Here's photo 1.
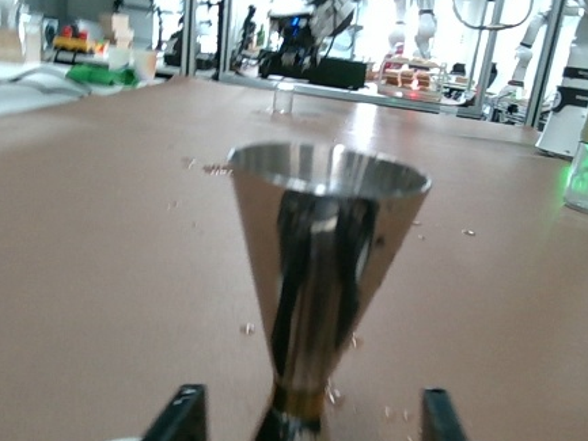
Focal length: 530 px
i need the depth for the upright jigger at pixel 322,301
12.0 cm
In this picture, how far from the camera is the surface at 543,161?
99.9 cm
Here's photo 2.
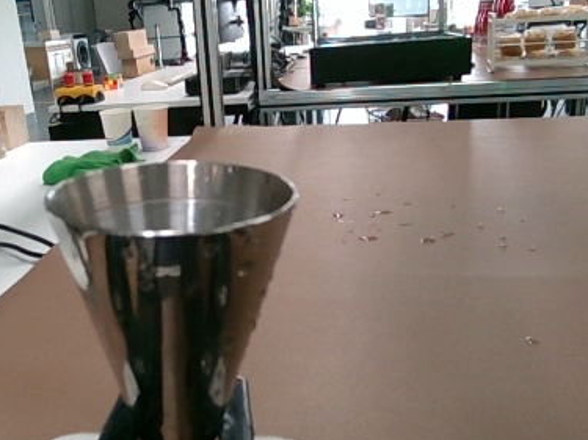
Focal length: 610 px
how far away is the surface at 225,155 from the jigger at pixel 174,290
100.9 cm
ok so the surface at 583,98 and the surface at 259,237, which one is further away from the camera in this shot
the surface at 583,98
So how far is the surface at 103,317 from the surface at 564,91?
190.9 cm
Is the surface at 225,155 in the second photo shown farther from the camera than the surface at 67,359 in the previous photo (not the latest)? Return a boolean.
true
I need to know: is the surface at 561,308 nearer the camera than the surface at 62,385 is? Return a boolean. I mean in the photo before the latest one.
false
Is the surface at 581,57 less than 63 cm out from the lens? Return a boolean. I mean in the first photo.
false
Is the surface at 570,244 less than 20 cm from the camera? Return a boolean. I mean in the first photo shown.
false
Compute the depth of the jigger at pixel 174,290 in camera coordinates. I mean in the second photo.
9.9 cm
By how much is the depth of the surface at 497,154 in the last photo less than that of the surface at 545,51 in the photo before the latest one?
65.7 cm
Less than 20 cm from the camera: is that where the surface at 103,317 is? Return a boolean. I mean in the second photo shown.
true
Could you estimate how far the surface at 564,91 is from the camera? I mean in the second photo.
180.2 cm
